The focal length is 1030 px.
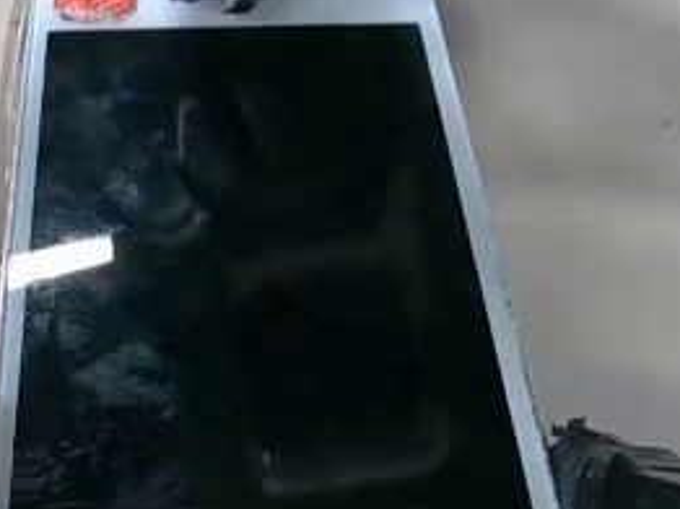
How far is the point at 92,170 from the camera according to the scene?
0.116 m

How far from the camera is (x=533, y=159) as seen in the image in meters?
0.151

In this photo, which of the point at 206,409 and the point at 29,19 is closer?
the point at 206,409

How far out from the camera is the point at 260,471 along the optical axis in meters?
0.095

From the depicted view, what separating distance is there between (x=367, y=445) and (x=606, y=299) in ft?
0.180

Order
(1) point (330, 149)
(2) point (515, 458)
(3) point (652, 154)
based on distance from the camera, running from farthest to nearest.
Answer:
(3) point (652, 154), (1) point (330, 149), (2) point (515, 458)

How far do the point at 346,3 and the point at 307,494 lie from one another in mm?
68

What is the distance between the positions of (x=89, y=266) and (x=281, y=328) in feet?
0.071

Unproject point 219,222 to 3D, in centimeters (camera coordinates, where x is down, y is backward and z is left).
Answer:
(-0.3, -11.3, 1.3)

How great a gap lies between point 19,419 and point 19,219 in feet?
0.084

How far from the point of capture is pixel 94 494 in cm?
9.1

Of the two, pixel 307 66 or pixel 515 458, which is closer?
pixel 515 458

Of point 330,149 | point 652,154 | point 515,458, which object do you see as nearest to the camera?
point 515,458

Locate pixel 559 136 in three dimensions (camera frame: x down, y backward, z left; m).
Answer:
(-0.016, -0.154, -0.030)

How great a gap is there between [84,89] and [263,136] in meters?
0.023

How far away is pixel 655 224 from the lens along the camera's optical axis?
0.150 metres

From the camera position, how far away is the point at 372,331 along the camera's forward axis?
0.106 meters

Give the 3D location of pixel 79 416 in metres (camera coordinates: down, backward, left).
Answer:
(0.016, -0.096, 0.025)

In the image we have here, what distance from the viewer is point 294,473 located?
9.5 centimetres

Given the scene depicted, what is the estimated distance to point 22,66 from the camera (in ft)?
0.413

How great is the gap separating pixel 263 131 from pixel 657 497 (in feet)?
0.198

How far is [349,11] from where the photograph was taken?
0.135m

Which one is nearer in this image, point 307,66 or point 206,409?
point 206,409
